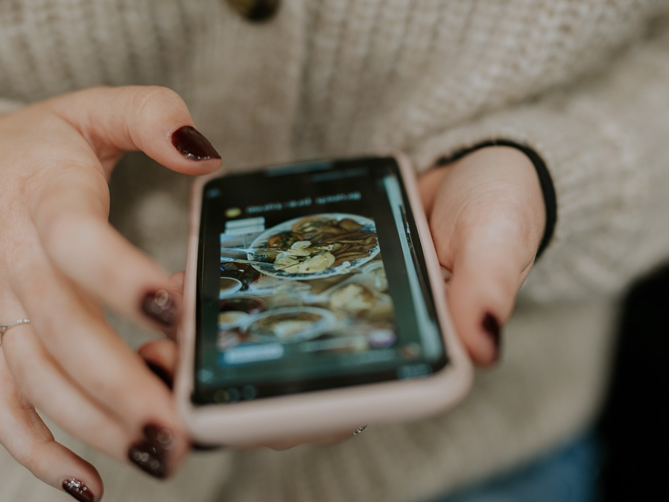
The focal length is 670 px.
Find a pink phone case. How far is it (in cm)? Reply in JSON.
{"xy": [322, 403], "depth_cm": 17.4}
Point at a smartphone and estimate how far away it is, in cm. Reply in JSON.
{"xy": [312, 305], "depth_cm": 20.1}
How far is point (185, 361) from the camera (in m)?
0.190
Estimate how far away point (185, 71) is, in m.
0.299
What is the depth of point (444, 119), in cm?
28.9
